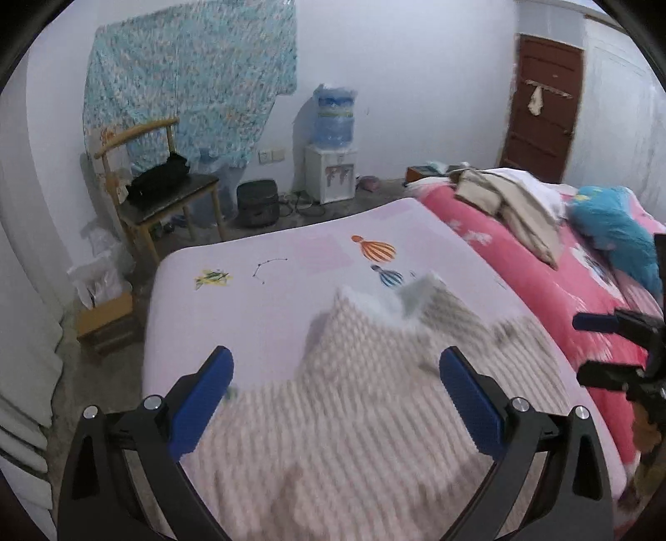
Q: What's farther from the viewpoint: the pink-and-beige striped fluffy garment located at column 354, row 416 or the pink blanket located at column 541, row 283?
A: I think the pink blanket.
Q: What's farther from the viewpoint: the wooden chair located at column 167, row 200 or the lilac bed sheet located at column 271, row 258?
A: I think the wooden chair.
Q: What's farther from the viewpoint: the spot at pixel column 470, row 444 or the spot at pixel column 243, row 75?
A: I think the spot at pixel column 243, row 75.
Q: What's farther from the viewpoint: the spot at pixel column 267, row 225 or the spot at pixel column 489, row 191?
A: I think the spot at pixel column 267, row 225.
Q: What's farther from the viewpoint: the spot at pixel column 254, row 117 or the spot at pixel column 146, row 275?
A: I think the spot at pixel column 254, row 117.
